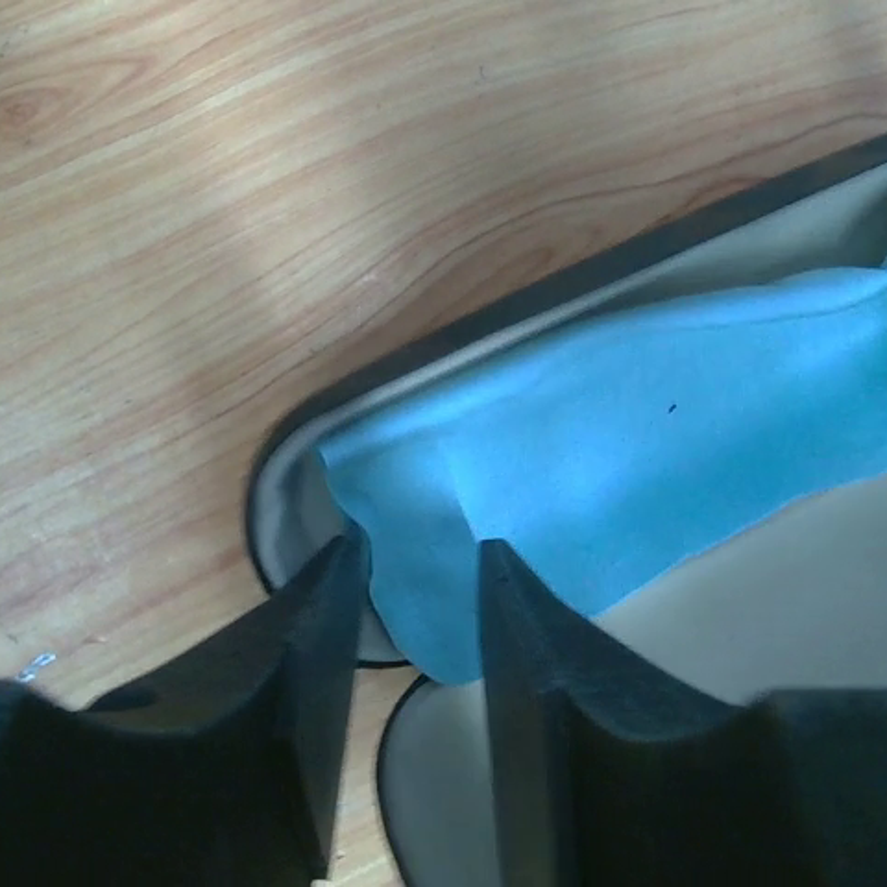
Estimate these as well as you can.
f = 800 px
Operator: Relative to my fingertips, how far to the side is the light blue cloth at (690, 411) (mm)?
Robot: Right by 55 millimeters
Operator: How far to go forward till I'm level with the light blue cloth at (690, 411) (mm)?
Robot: Around 29 millimeters
